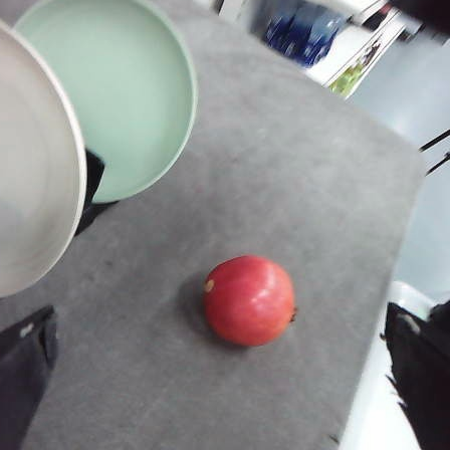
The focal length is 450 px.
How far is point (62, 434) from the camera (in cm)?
31.9
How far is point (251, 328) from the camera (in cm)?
39.0
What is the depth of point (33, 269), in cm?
33.5
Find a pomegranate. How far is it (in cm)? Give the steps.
Pixel: (248, 298)
Edges: (203, 300), (294, 300)
Apparent size = 294 − 203 = 91 px
Physical size ≈ 8.3 cm
Distance = focal length × physical size ÷ apparent size = 450 × 8.3 ÷ 91 = 41.0 cm
